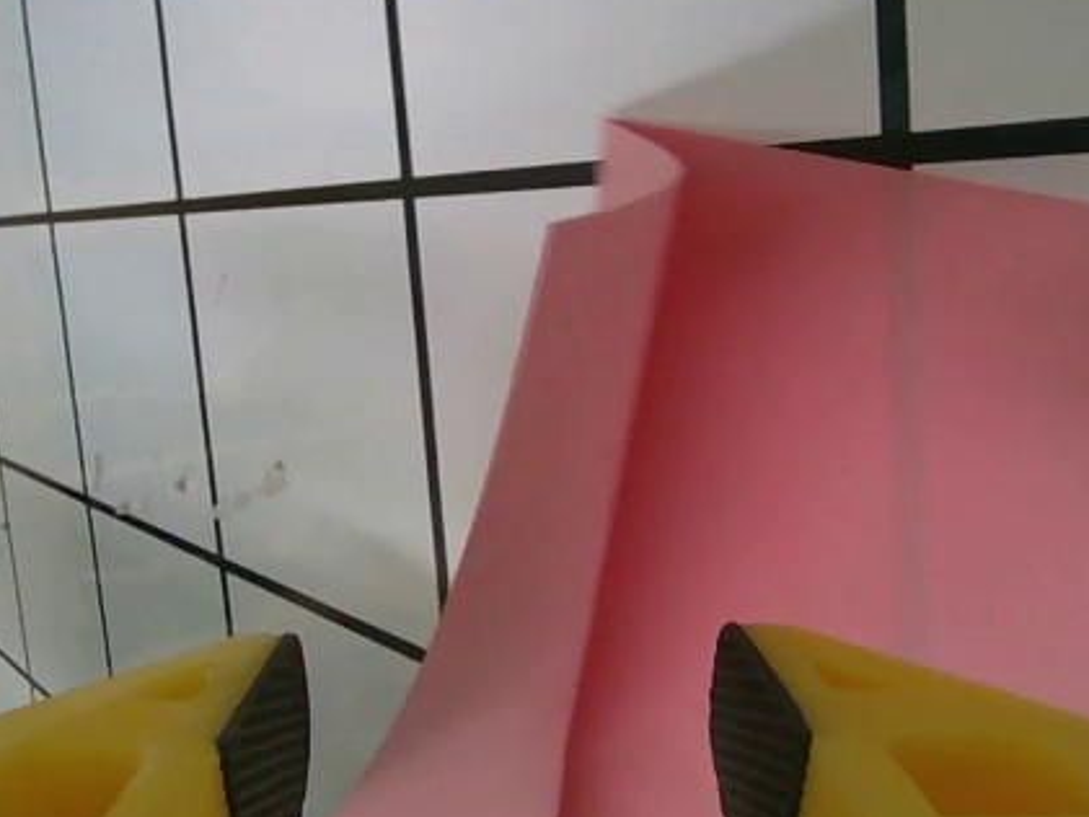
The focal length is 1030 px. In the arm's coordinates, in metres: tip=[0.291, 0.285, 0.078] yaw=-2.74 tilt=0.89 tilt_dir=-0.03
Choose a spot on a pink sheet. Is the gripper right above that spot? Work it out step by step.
Pink sheet: at (958, 425)
Going straight down, the gripper lands at: (878, 512)
Gap right in the image ≈ 0.010 m
Gap up in the image ≈ 0.014 m
Image right, in the arm's axes = (cos(yaw), sin(yaw)) = (cos(-2.74), sin(-2.74)) = (-0.920, -0.391)
Image up, in the arm's axes = (-sin(yaw), cos(yaw)) = (0.391, -0.920)
Move = gap right × image right + gap up × image up = 0.010 × (-0.920, -0.391) + 0.014 × (0.391, -0.920) = (-0.004, -0.017) m
Goal = tip + move = (0.291, 0.285) + (-0.004, -0.017) = (0.287, 0.268) m
Distance to move = √((-0.004)² + (-0.017)²) = 0.017 m
Lined up (within 0.02 m)? 0.017 < 0.02, so yes
